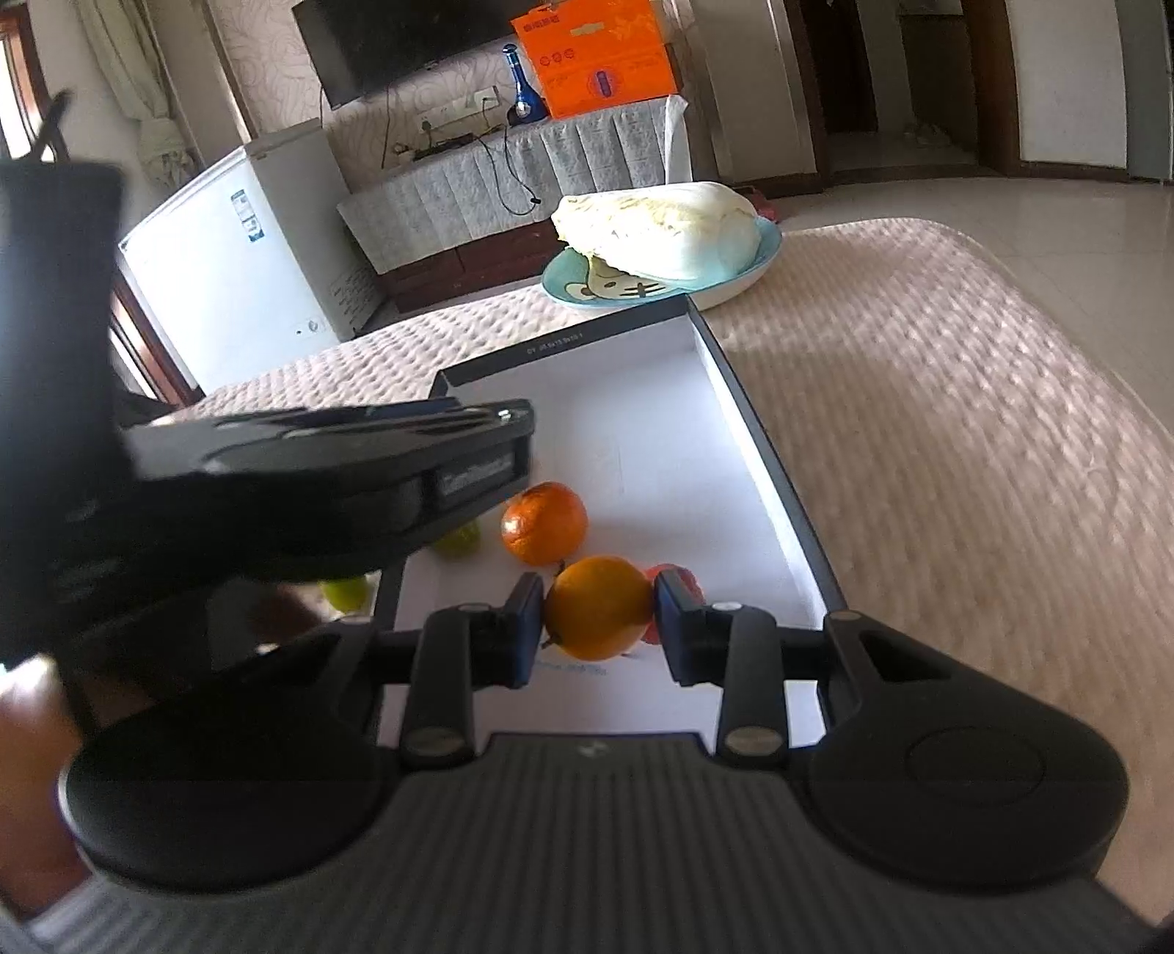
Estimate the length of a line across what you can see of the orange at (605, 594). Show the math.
Actual size ≈ 2.8 cm
Edge pixels: (571, 654), (625, 560)
Size in pixels = √((625 − 571)² + (654 − 560)²) = 108 px
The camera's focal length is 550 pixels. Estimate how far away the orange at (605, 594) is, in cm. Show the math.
Distance = focal length × actual size ÷ size in pixels = 550 × 2.8 ÷ 108 = 14.3 cm
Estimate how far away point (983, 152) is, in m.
1.77
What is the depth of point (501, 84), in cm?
168.3
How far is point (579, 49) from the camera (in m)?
1.27
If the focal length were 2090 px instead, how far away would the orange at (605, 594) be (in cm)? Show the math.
Distance = focal length × actual size ÷ size in pixels = 2090 × 2.8 ÷ 108 = 54.2 cm
